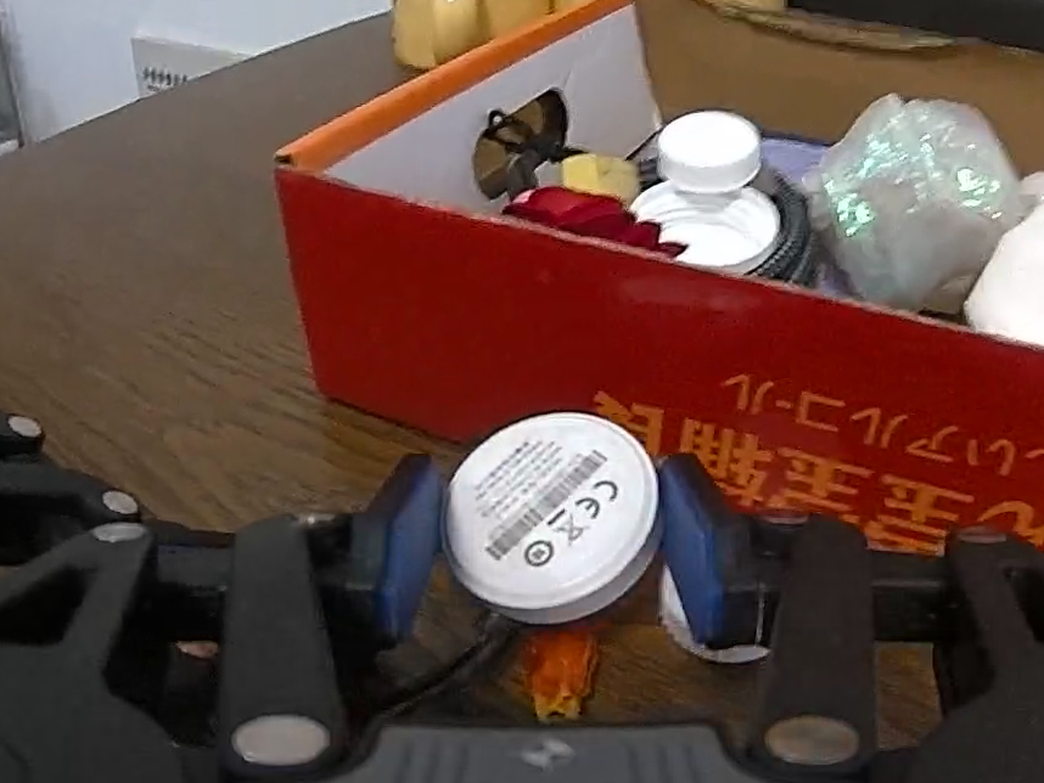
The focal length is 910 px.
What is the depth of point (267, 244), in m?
0.33
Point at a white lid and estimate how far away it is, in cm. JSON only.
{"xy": [707, 148], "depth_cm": 25.2}
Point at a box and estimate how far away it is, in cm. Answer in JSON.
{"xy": [389, 209], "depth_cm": 19.7}
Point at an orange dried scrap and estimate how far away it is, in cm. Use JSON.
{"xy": [559, 659], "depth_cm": 15.7}
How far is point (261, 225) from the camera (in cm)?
34.5
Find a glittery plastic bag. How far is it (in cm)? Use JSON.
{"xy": [916, 198], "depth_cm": 22.4}
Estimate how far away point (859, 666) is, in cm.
6.6
